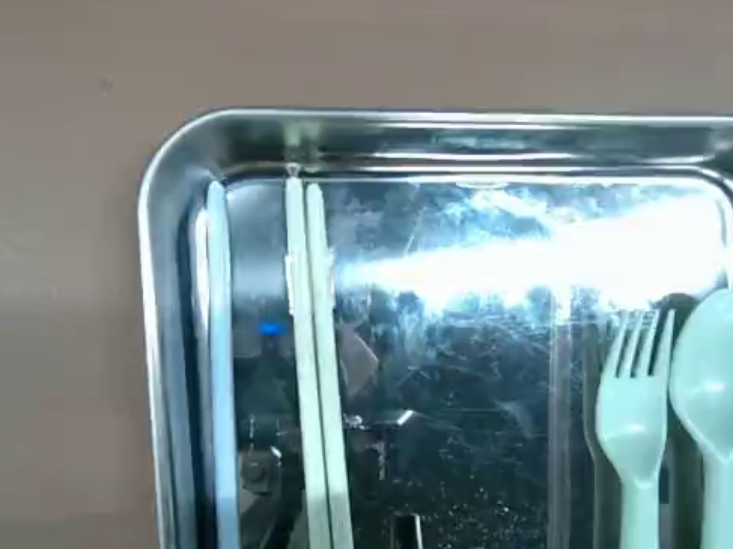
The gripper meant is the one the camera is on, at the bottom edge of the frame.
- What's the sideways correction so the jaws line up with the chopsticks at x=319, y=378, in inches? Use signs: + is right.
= -0.4
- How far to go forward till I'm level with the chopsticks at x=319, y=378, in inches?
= 1.0
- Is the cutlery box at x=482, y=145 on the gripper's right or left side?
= right
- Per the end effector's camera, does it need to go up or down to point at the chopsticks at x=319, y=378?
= up
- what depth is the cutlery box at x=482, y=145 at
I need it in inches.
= 7.0
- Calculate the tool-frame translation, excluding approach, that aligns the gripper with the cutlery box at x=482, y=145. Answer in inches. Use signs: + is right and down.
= [1.5, -4.4]
